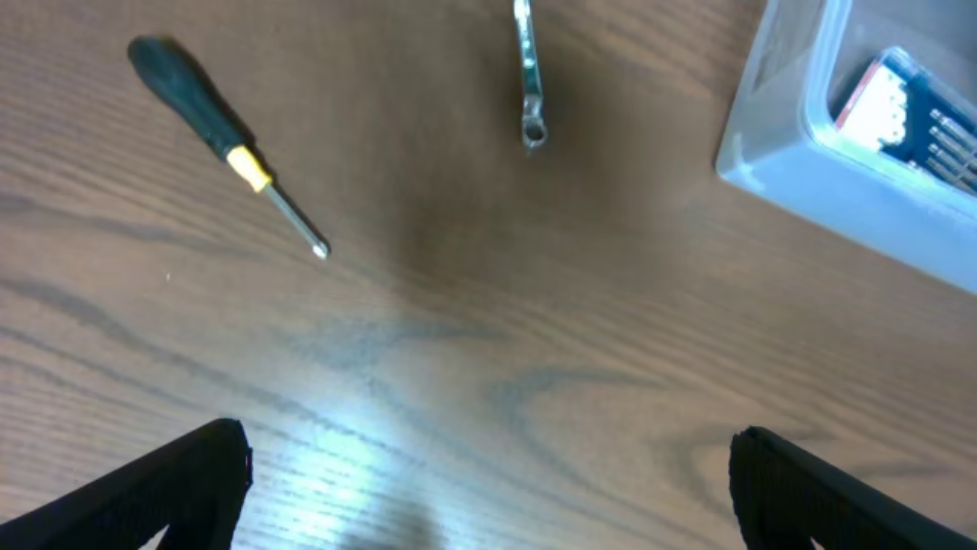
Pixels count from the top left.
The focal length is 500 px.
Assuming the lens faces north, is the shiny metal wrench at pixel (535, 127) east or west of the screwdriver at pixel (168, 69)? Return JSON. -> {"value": "east"}
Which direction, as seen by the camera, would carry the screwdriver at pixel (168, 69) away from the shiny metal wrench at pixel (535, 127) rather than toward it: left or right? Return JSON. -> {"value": "left"}
